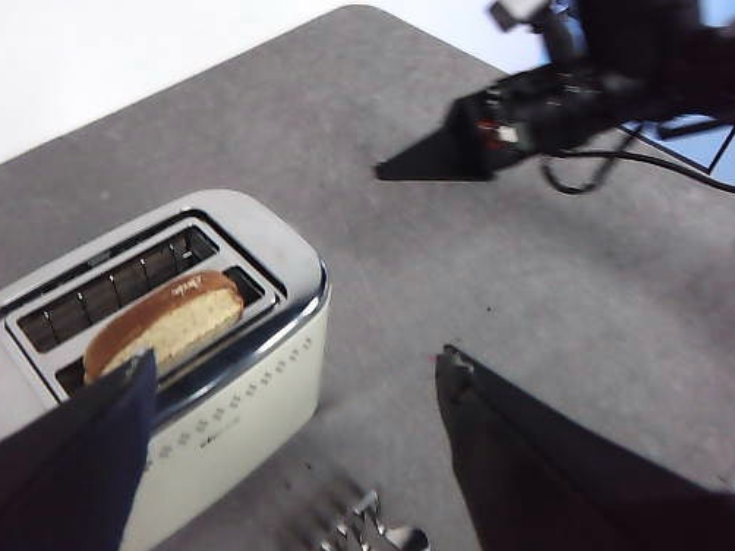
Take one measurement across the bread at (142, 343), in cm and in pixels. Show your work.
Physical size ≈ 10.7 cm
Edge pixels: (83, 382), (234, 284)
Size in pixels = sqrt((234 - 83)^2 + (382 - 284)^2) = 180 px
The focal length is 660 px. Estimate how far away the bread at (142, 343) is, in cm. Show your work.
Depth = focal length * physical size / size in pixels = 660 * 10.7 / 180 = 39.2 cm
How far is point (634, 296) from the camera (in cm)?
69.5
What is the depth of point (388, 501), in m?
0.54
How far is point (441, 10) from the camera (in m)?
1.30
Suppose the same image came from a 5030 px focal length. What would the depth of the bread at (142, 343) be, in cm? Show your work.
Depth = focal length * physical size / size in pixels = 5030 * 10.7 / 180 = 299.0 cm
